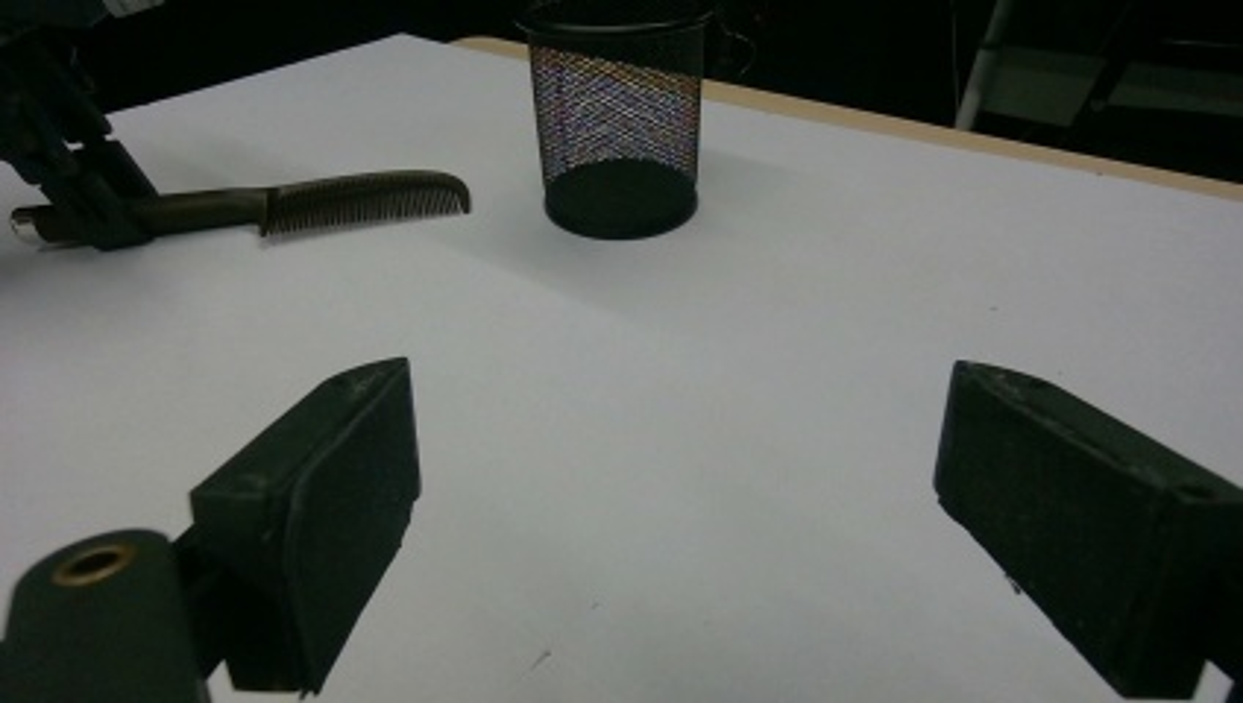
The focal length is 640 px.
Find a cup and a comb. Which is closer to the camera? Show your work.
Cup: pixel (614, 51), depth ≈ 26.0 cm
Comb: pixel (364, 197), depth ≈ 34.3 cm
Comparison: 26.0 < 34.3
Answer: cup
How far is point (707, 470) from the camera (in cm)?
20.7
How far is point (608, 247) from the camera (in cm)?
31.4
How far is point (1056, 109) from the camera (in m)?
1.371
